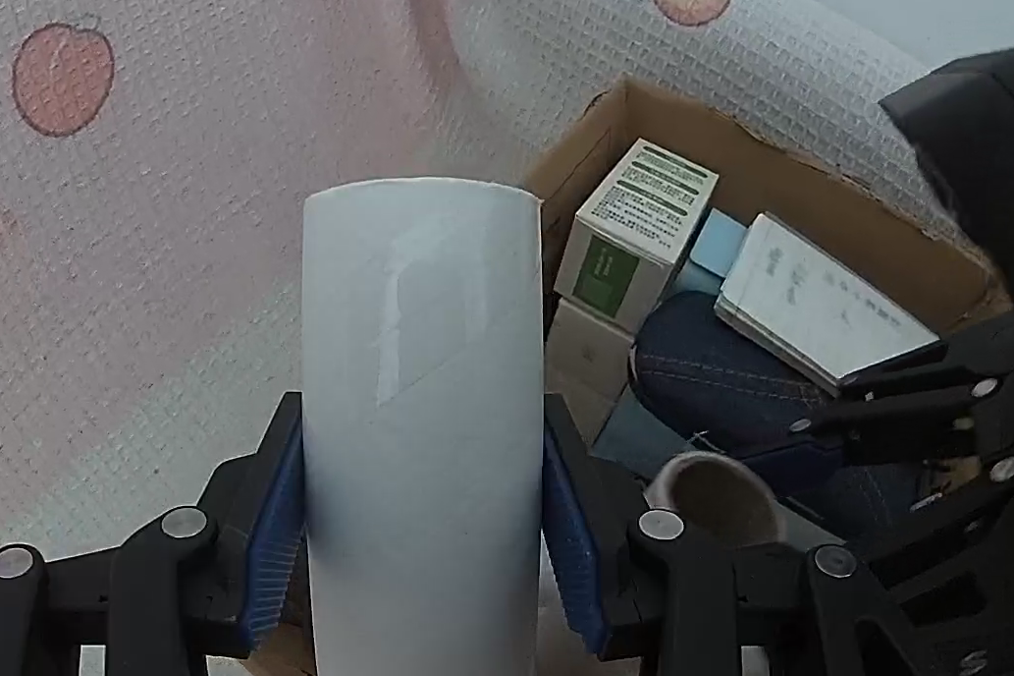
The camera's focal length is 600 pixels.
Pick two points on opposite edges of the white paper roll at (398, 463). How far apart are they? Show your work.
Physical size ~ 4.2 cm
Edge pixels: (306, 463), (540, 463)
Apparent size = 540 - 306 = 234 px
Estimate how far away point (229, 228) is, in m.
0.351
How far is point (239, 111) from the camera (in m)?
0.345
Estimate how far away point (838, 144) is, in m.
0.239
